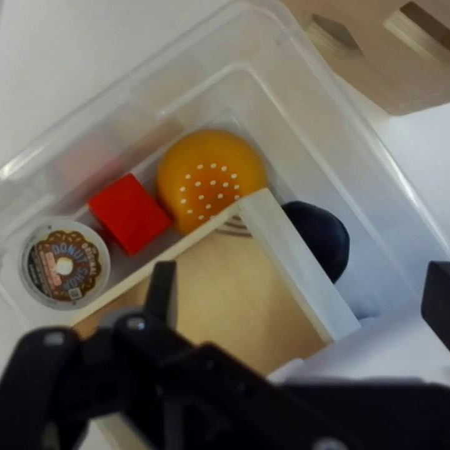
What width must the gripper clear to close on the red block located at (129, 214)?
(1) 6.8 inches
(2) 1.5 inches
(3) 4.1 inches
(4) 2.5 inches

2

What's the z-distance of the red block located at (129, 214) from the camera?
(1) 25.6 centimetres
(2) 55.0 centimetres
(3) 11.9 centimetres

1

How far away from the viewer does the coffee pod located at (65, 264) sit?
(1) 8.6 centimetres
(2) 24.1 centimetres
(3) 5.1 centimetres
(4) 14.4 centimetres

2

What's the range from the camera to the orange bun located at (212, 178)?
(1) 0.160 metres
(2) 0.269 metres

2

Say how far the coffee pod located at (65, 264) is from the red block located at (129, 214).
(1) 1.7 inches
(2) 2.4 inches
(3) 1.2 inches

1

